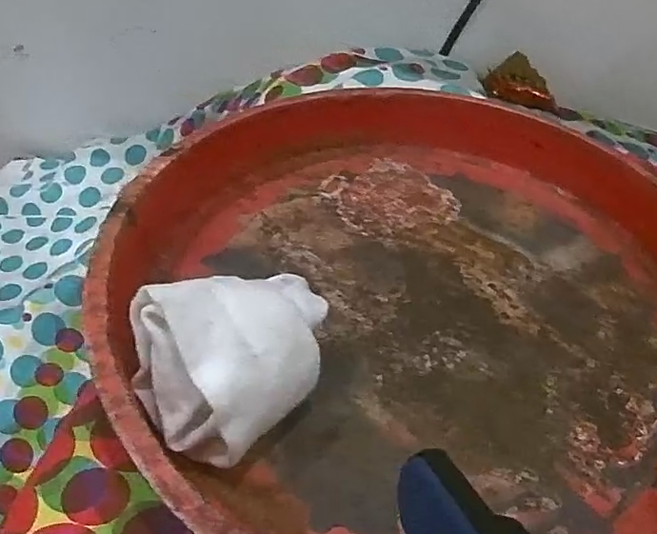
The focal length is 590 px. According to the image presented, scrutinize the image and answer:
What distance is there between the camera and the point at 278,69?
520mm

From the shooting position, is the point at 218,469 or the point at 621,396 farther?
the point at 621,396

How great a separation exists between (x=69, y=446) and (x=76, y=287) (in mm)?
212

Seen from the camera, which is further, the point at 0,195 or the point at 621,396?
the point at 0,195

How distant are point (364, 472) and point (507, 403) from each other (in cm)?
7.2

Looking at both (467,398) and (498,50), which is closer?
(467,398)

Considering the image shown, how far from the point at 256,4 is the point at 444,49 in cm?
16.8

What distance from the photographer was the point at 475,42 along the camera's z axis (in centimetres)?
46.6

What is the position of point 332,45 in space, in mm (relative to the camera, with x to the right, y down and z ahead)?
(12, -194, 496)

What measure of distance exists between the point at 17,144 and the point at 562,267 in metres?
0.63

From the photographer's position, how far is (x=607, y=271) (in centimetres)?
30.8

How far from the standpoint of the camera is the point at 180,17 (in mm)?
504

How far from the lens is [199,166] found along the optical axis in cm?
30.7

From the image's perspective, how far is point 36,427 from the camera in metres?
0.33

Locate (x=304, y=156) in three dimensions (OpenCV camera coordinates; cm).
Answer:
(-1.4, -6.9, 36.5)

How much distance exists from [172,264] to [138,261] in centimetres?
2.9

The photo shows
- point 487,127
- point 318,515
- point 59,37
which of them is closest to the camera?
point 318,515

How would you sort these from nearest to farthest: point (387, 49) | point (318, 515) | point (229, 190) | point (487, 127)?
point (318, 515) → point (229, 190) → point (487, 127) → point (387, 49)

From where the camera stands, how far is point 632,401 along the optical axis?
0.790ft

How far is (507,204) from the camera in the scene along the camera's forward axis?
34.8 cm

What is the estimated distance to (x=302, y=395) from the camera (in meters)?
0.21

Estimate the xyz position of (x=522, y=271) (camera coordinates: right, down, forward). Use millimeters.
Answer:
(104, 2, 301)

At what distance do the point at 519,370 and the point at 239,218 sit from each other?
165 millimetres
